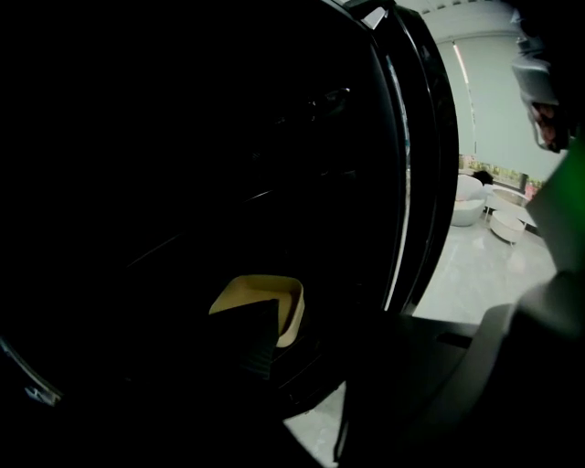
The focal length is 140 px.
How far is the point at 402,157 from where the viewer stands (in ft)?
0.363

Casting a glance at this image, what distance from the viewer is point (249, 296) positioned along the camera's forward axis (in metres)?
0.257

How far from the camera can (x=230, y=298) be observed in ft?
0.810

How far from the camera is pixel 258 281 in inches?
10.54

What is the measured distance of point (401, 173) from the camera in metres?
0.120

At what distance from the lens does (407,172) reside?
0.383ft

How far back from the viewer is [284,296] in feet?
0.823
